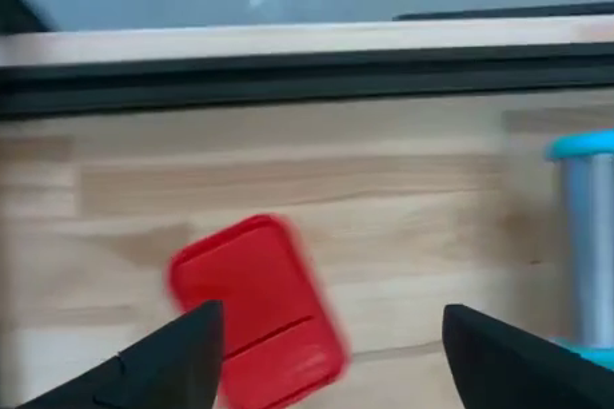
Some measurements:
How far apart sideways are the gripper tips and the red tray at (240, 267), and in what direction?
left: 2.9 cm
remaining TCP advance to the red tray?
3.9 cm
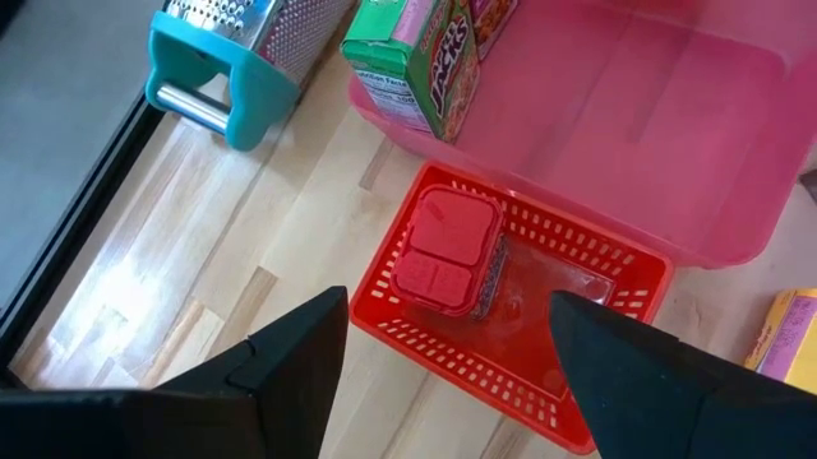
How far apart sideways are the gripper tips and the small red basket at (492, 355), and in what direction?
right: 4.3 cm
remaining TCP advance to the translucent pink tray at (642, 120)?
20.5 cm
